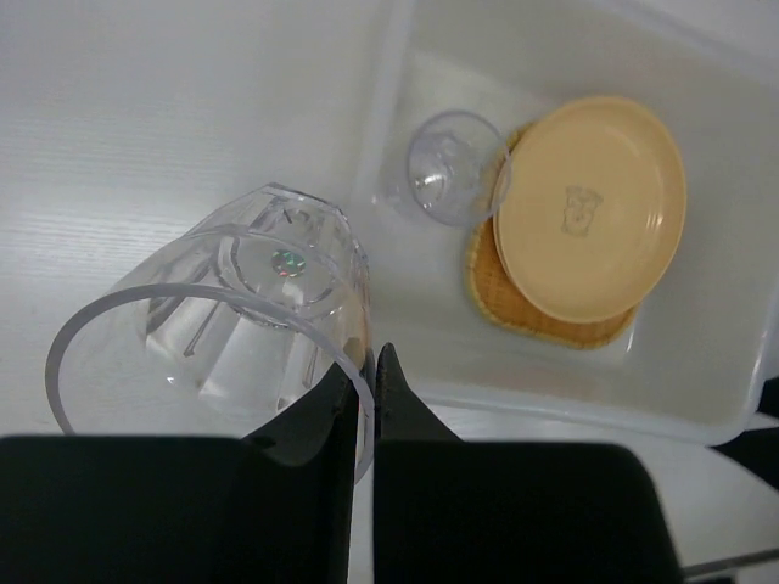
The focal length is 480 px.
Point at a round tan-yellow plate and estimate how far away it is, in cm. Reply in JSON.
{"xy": [590, 218], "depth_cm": 45.3}
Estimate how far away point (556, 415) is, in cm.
36.4
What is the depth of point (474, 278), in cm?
43.4
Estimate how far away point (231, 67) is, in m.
0.380
